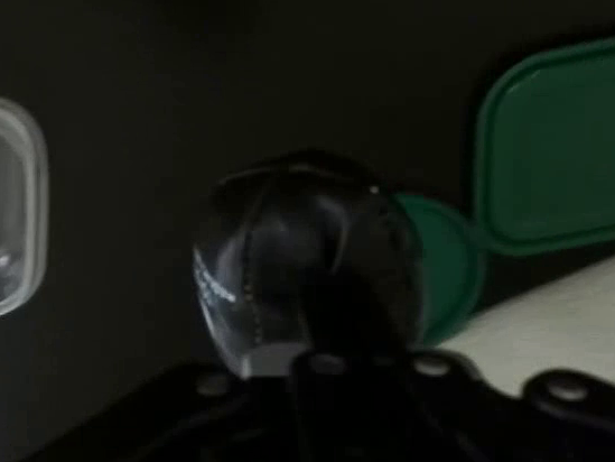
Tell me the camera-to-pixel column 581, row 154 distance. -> About 36.3 cm from the camera.
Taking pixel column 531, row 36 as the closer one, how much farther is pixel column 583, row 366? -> Roughly 5.6 cm farther from the camera.
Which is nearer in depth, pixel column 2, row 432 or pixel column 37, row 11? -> Pixel column 37, row 11 is closest.
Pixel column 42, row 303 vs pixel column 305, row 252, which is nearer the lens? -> The closer one is pixel column 305, row 252.
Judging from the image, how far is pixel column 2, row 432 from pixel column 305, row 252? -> They're about 27.6 cm apart.
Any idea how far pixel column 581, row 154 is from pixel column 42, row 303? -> It comes to 23.7 cm.
